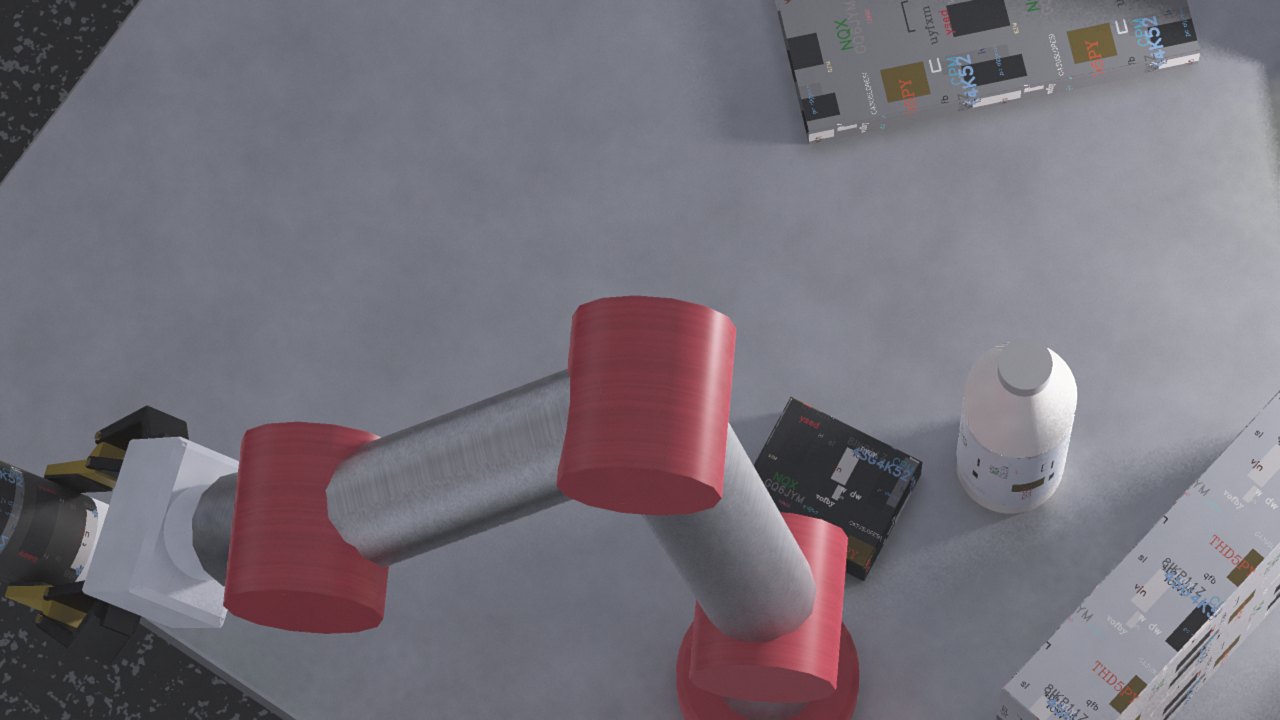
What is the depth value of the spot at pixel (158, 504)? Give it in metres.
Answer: 2.77
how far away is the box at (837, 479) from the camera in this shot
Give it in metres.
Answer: 3.11
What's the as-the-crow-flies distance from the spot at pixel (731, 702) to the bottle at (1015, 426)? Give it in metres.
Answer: 0.23
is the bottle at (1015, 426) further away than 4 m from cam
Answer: no
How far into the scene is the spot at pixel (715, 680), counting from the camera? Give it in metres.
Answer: 2.93
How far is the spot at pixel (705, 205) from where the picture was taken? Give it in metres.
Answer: 3.19
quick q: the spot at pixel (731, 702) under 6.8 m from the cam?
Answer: yes
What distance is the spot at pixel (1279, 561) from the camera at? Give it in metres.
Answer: 2.98
